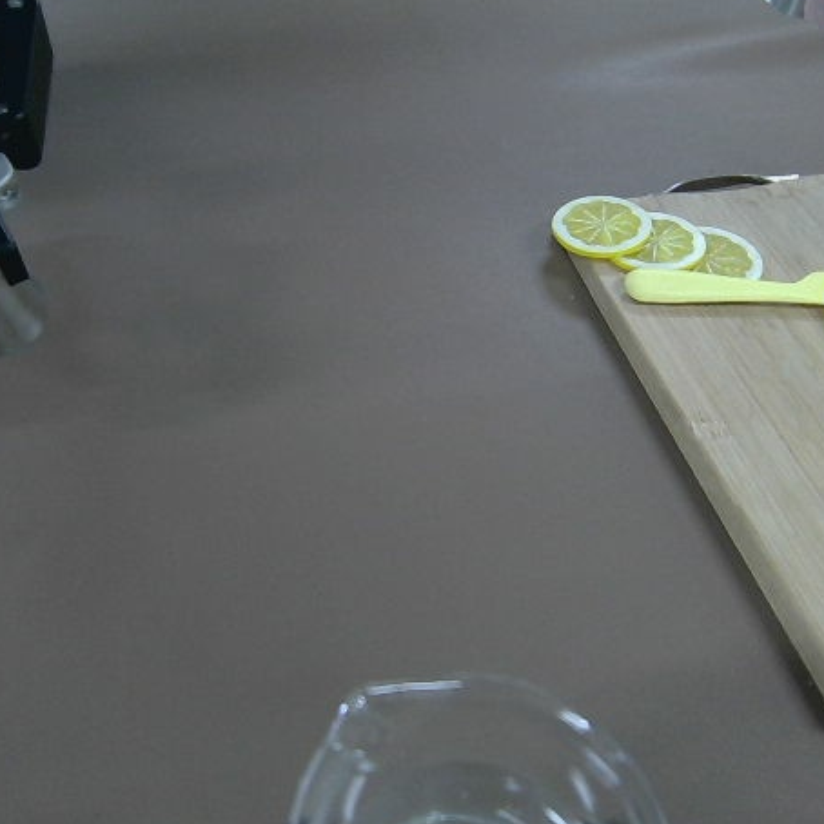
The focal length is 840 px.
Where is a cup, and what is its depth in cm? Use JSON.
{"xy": [465, 759], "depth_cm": 31.2}
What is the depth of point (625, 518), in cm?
39.0
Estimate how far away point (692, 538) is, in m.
0.383
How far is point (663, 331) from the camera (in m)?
0.448
